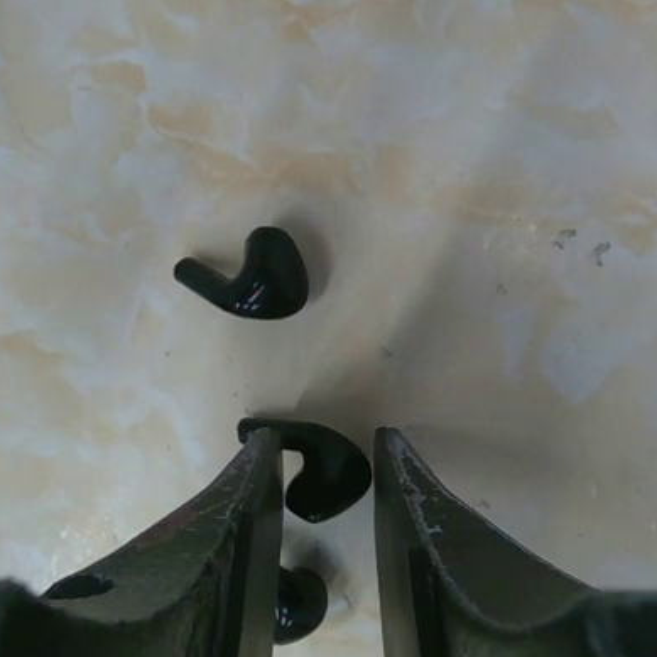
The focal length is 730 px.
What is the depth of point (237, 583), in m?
0.080
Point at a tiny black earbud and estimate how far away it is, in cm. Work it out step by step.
Position in the image: (260, 294)
Edge pixels: (206, 300), (303, 260)
Apparent size = sqrt((303 - 206)^2 + (300 - 260)^2) = 105 px
Real size ≈ 2.2 cm
Depth = focal length * real size / apparent size = 730 * 2.2 / 105 = 15.3 cm
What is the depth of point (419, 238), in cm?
14.3
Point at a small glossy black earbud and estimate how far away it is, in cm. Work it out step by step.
Position in the image: (301, 610)
Edge pixels: (299, 639), (303, 569)
Apparent size = sqrt((303 - 299)^2 + (639 - 569)^2) = 70 px
Real size ≈ 1.4 cm
Depth = focal length * real size / apparent size = 730 * 1.4 / 70 = 14.6 cm
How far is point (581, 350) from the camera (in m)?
0.137
